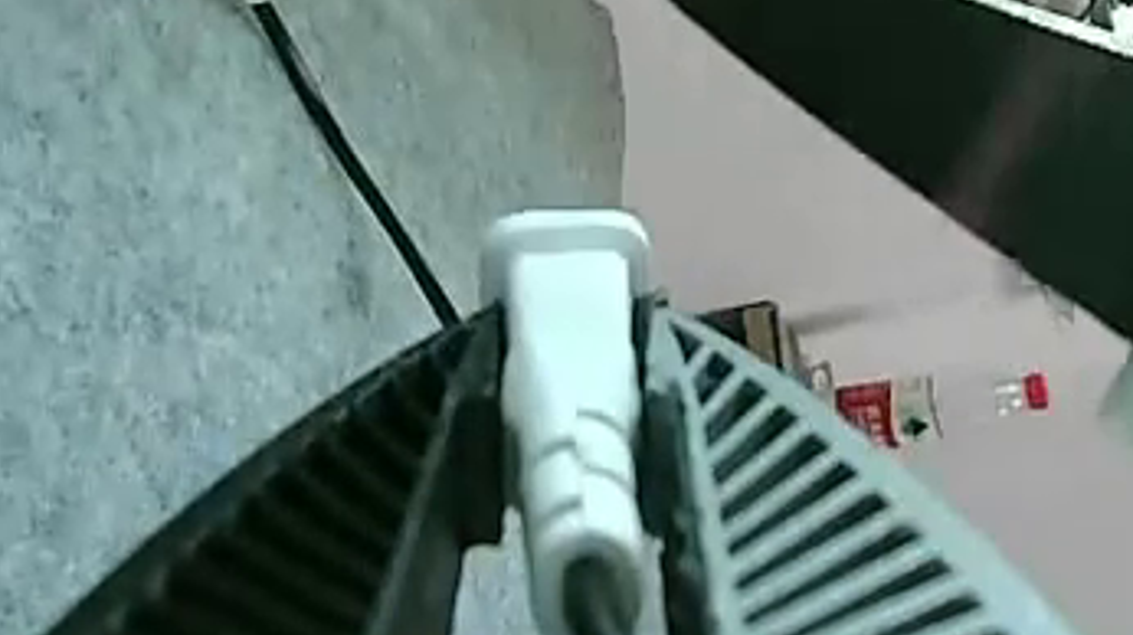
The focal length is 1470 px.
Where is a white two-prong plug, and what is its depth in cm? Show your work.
Position in the image: (564, 355)
Edge pixels: (505, 428), (636, 428)
Span in pixels = 636 - 505 = 131 px
True span ≈ 1.0 cm
Depth = focal length · true span / span in pixels = 1470 · 1.0 / 131 = 11.2 cm
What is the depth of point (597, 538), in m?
0.105
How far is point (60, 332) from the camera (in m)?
0.280
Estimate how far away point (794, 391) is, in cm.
11.4
